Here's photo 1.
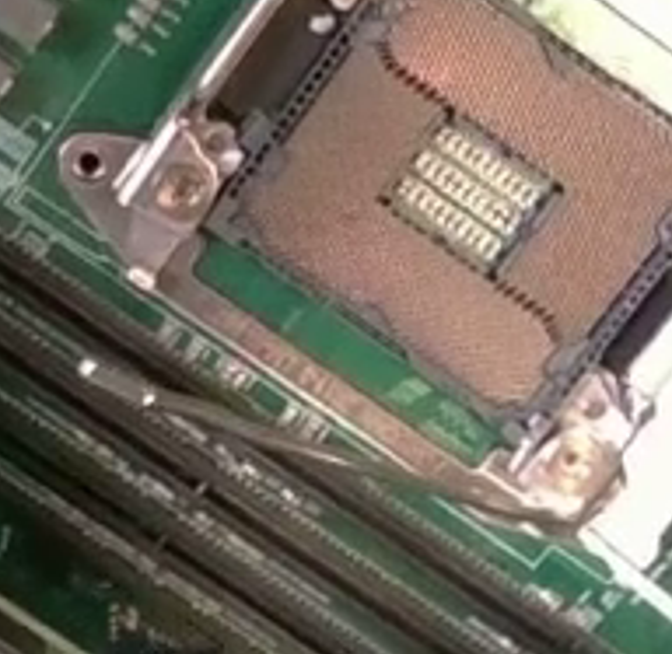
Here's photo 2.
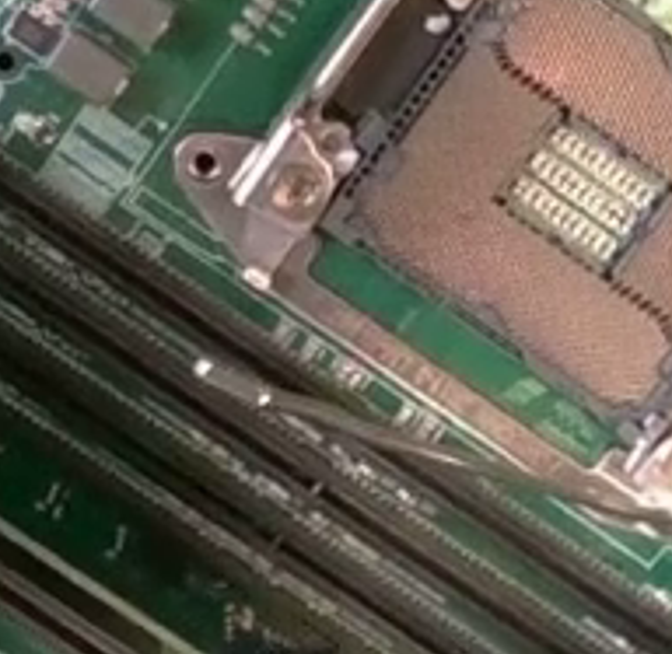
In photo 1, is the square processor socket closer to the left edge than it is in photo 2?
yes
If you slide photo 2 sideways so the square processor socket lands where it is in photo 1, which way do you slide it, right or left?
left
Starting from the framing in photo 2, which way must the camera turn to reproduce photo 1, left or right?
right
